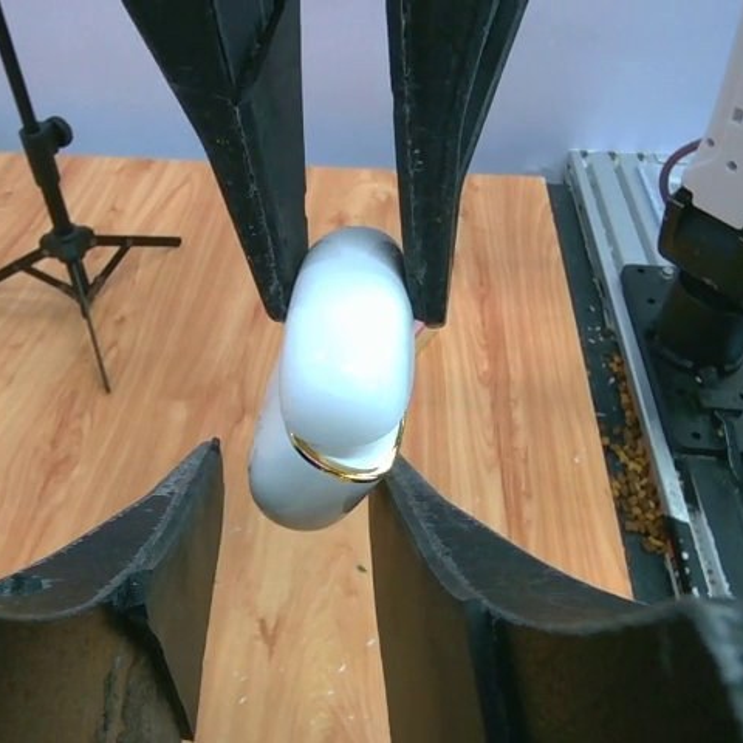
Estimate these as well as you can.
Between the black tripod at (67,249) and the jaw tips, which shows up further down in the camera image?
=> the jaw tips
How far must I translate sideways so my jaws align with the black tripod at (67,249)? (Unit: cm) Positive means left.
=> 18
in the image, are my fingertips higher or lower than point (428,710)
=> higher
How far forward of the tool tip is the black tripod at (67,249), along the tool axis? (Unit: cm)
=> 32
